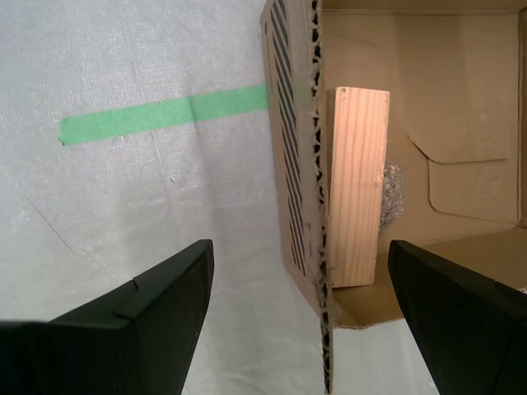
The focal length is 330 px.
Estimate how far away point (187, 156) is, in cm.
24.2
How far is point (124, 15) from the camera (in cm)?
22.3
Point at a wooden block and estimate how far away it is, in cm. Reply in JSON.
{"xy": [359, 123], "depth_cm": 19.2}
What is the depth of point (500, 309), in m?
0.061
